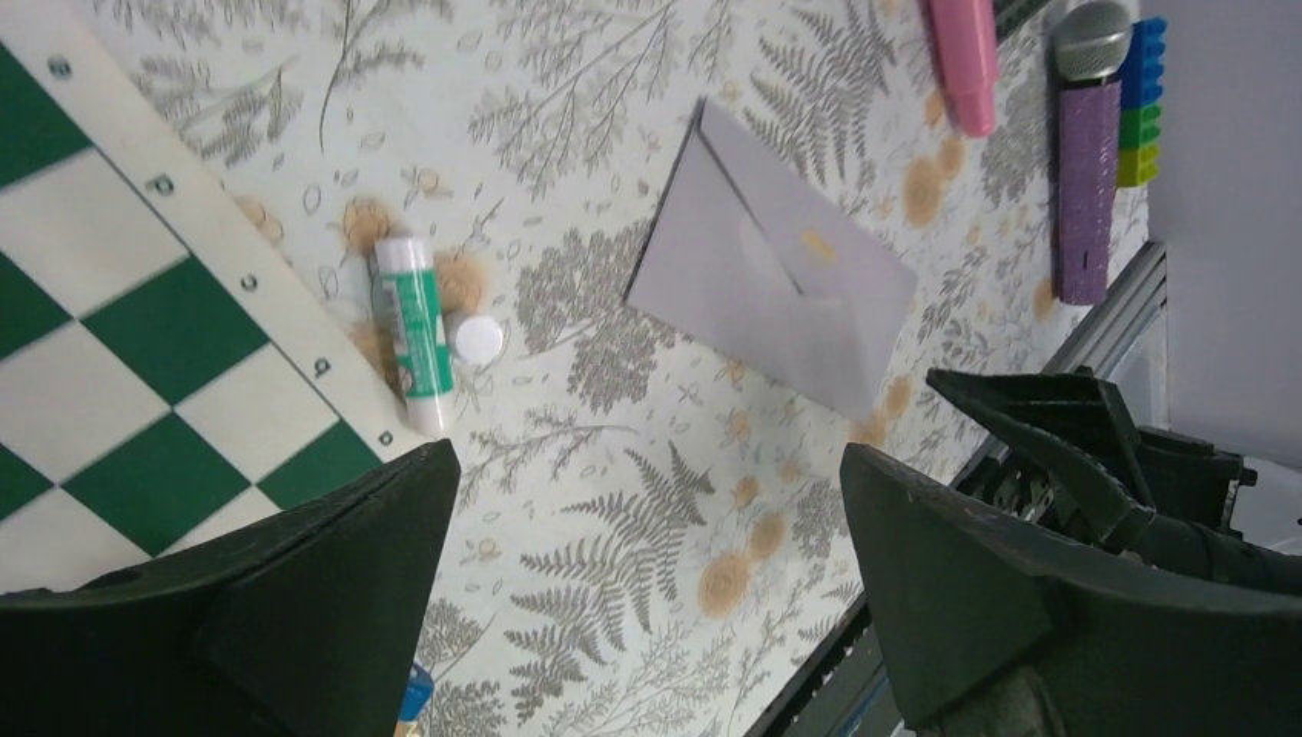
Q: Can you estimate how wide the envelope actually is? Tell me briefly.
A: About 4.4 inches, judging by the image.
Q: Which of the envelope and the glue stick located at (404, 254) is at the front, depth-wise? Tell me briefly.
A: The glue stick is in front.
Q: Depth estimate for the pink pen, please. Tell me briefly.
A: 16.5 inches or so.
